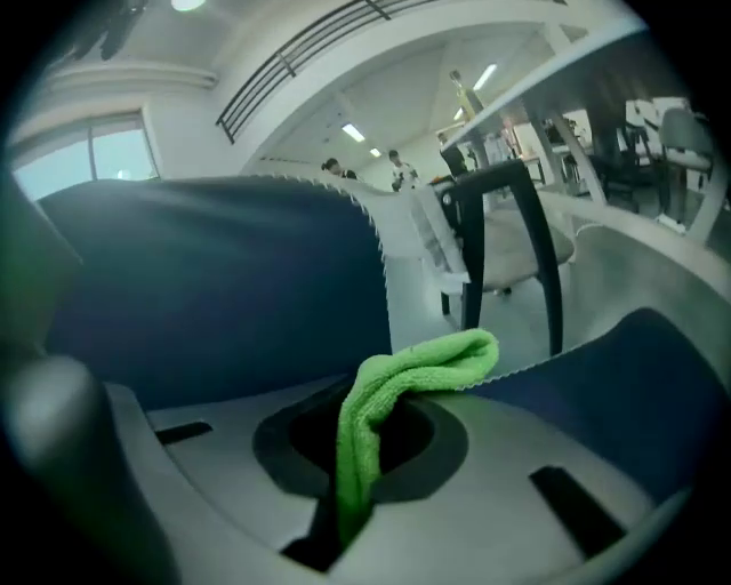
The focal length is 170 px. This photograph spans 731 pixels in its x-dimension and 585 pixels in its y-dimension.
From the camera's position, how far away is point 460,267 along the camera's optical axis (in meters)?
0.26

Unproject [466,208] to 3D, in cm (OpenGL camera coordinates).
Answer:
(14.7, 12.0, -21.6)

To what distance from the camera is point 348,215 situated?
0.13 m

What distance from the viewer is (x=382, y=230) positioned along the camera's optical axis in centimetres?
34.0

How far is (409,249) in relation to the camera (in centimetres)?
32.2

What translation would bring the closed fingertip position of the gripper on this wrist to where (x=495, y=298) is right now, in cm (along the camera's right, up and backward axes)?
(64.8, 1.3, -62.9)

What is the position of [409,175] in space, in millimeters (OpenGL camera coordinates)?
(693, 1824, -2385)

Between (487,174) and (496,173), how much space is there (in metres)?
0.01

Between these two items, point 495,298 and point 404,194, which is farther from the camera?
point 495,298

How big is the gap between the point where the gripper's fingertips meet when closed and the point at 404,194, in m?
0.25

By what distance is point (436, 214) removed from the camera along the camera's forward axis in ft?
0.75

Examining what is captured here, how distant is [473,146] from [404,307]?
0.93 meters

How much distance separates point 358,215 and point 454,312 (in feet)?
2.84

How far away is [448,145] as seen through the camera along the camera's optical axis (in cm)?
45.8

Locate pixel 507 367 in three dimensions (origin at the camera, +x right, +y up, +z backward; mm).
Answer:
(515, -278, -489)

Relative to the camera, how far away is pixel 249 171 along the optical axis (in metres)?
2.26

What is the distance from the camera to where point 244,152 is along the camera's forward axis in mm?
1861

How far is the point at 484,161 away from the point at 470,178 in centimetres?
49.9

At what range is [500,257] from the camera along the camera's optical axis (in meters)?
0.32

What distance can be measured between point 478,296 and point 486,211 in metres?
0.49

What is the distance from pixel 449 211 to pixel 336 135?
4.25 meters
